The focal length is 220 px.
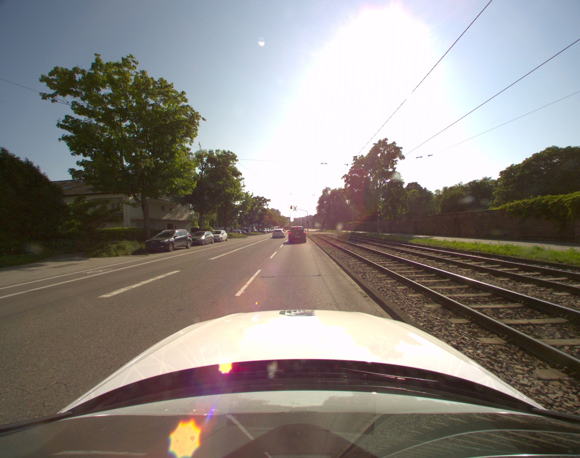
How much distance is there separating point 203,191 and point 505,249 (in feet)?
91.3

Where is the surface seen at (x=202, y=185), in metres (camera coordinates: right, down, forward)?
(-12.30, -5.64, 29.19)

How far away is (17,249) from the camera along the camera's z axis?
1264 centimetres

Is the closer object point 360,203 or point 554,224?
point 554,224

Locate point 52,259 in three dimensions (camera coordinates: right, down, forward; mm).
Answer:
(-14532, 1880, 13037)

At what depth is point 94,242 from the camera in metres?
17.6

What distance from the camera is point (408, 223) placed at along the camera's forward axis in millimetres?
28088

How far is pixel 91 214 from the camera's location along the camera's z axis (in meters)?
19.5

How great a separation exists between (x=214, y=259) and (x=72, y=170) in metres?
13.5

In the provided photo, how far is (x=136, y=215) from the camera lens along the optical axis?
92.4 feet

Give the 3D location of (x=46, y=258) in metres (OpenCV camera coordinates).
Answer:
(-14.98, 1.86, 13.13)

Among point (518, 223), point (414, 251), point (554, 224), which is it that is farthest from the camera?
point (518, 223)

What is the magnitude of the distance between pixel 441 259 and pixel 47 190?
21867 millimetres

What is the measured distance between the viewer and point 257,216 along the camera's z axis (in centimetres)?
6048

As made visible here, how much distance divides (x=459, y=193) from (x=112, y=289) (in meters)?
99.0

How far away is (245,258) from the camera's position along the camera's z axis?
1086 centimetres

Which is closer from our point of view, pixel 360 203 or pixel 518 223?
pixel 518 223

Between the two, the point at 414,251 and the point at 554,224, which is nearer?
the point at 414,251

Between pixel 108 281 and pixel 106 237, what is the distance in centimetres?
1637

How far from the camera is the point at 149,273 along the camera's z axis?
24.7 feet

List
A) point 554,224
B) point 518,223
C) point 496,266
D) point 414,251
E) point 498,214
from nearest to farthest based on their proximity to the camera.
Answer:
point 496,266 < point 414,251 < point 554,224 < point 518,223 < point 498,214

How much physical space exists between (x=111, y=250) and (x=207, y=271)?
1149cm

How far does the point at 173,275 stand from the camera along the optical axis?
6.92 meters
